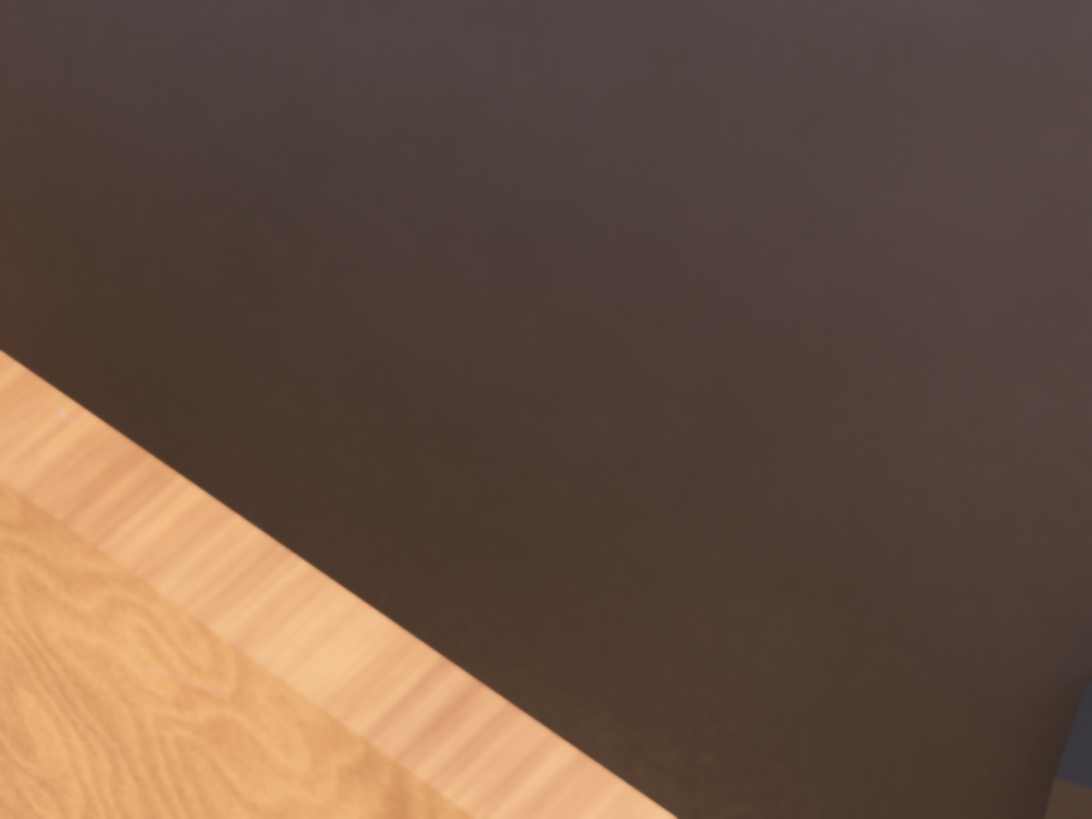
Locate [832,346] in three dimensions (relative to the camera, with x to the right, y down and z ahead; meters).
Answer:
(0.054, -0.012, 0.561)

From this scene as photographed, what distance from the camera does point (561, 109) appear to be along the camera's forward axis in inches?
21.32

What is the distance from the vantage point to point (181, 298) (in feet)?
2.059

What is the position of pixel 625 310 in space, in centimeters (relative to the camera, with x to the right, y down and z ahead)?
(1.5, -1.9, 57.6)

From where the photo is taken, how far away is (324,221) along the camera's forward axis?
1.939 feet

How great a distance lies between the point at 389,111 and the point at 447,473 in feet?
0.344

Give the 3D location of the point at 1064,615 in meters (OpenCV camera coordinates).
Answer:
(0.104, 0.041, 0.593)

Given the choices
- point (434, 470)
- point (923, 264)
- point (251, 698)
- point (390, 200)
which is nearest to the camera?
point (251, 698)

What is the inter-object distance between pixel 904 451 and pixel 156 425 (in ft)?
0.596

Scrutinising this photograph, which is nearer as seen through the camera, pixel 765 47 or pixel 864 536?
pixel 765 47

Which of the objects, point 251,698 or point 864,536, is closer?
point 251,698

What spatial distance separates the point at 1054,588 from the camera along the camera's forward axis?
23.14 inches

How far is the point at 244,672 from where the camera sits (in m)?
0.484

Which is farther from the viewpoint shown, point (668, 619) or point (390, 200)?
point (668, 619)

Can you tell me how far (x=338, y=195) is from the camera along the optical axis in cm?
58.3

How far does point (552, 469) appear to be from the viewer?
2.041 feet

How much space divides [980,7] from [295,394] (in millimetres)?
206

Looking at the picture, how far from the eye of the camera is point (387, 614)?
0.687 m

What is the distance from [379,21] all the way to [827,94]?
86mm

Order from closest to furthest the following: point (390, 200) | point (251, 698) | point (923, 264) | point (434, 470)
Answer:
point (251, 698), point (923, 264), point (390, 200), point (434, 470)

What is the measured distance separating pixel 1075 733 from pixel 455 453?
0.142m

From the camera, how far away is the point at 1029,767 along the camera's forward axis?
635mm

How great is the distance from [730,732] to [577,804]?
0.211m
